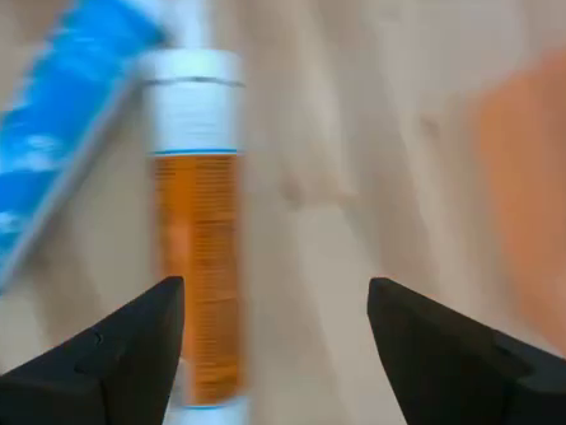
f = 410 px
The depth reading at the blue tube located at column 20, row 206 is 8in.
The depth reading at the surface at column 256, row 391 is 11in.
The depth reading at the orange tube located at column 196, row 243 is 8in.
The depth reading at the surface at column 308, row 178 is 10in.
